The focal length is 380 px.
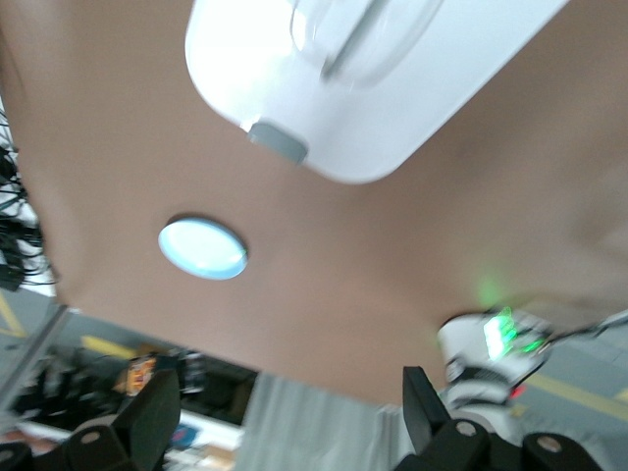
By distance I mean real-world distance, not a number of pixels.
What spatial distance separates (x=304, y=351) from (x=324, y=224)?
57.5cm

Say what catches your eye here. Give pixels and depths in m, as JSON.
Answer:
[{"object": "box", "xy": [352, 107], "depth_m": 0.362}]

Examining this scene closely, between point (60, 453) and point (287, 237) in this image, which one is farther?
point (287, 237)

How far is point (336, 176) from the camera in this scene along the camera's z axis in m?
0.44

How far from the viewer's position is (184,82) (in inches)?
21.29

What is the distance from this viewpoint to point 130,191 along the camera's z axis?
74.3cm

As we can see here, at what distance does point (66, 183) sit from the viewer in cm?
75.7

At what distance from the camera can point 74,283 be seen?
1.08m

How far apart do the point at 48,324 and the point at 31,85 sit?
87.8 cm

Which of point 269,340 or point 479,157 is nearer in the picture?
point 479,157

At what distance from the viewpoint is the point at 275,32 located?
0.32 m

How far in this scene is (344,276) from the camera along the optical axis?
2.710 feet

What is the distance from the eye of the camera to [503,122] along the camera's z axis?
50.3cm

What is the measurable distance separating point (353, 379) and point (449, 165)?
894 millimetres

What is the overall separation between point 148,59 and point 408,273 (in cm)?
58.9

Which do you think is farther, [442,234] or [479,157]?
[442,234]

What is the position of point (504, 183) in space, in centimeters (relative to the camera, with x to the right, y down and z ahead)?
(28.7, -8.2, 57.5)

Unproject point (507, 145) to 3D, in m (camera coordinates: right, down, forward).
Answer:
(0.268, -0.128, 0.527)
